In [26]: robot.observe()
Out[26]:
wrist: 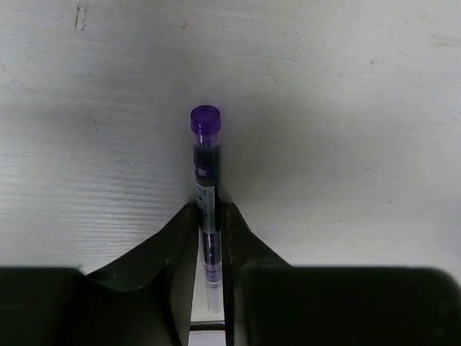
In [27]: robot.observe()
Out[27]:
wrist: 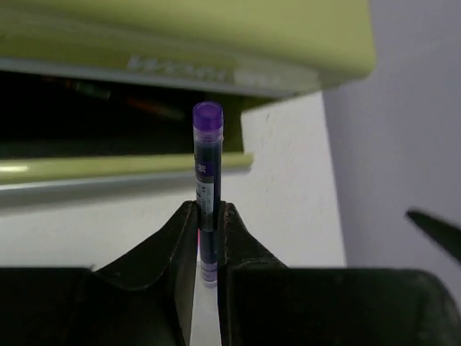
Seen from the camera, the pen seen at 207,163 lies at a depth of 118 mm.
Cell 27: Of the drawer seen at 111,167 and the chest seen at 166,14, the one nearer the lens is the chest.
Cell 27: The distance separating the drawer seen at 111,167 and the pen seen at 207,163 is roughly 157 mm.
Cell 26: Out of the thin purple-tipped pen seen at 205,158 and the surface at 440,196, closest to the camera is the thin purple-tipped pen seen at 205,158.
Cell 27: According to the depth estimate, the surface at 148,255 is 88 mm from the camera.
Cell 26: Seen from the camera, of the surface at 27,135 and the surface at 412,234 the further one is the surface at 412,234.
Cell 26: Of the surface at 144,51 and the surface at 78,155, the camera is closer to the surface at 144,51.
